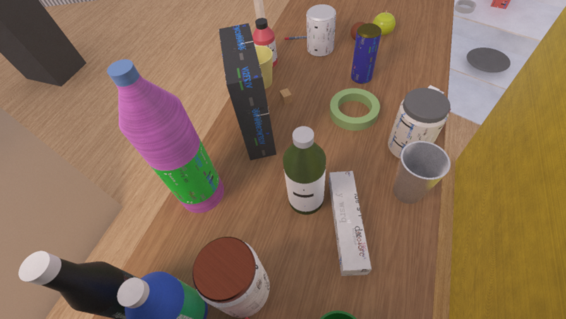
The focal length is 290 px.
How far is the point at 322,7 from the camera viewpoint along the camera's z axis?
29.49 inches

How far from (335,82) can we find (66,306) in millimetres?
1616

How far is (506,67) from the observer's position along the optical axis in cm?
161.7

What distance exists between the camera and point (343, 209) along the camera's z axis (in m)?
0.513

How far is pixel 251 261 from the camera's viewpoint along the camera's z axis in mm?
377

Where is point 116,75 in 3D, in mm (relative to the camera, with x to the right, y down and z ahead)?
(-190, -96, 334)

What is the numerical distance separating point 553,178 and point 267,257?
0.823 metres

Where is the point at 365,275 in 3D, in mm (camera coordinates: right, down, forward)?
(136, 190, 483)

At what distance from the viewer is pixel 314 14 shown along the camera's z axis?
2.403 feet

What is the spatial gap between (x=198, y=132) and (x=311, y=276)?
5.381 ft

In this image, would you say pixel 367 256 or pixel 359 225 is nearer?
pixel 367 256

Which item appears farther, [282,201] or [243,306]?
[282,201]

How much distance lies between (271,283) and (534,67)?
3.921 ft

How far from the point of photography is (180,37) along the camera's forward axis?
2.628 m

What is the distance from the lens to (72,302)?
346 millimetres

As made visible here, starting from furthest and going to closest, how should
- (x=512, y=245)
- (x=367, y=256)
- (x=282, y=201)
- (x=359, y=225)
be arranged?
(x=512, y=245), (x=282, y=201), (x=359, y=225), (x=367, y=256)

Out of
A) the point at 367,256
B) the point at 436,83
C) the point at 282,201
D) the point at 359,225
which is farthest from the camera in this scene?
the point at 436,83

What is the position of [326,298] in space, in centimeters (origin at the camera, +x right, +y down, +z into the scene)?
(7.0, 22.1, 46.8)

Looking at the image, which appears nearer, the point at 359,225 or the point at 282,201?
the point at 359,225

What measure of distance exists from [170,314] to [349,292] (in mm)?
270

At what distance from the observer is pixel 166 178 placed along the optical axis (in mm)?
468

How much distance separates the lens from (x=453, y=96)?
6.363ft

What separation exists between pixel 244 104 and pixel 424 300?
1.396 ft
